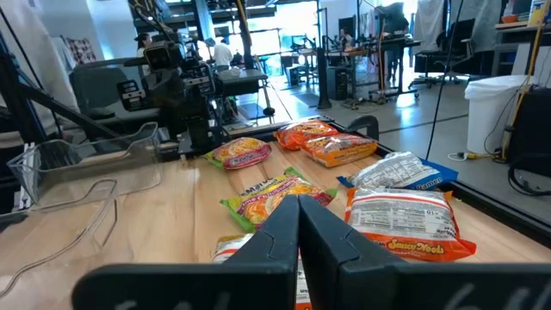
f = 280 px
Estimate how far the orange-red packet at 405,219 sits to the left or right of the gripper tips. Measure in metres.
right 0.141 metres

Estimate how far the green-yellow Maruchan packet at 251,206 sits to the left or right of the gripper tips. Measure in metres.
left 0.042 metres

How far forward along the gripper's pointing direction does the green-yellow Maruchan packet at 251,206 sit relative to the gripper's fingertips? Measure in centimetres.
25.8 centimetres

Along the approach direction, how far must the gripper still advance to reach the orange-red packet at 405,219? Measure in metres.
0.180 metres

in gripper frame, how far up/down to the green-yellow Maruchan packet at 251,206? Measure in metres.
down 0.153 metres

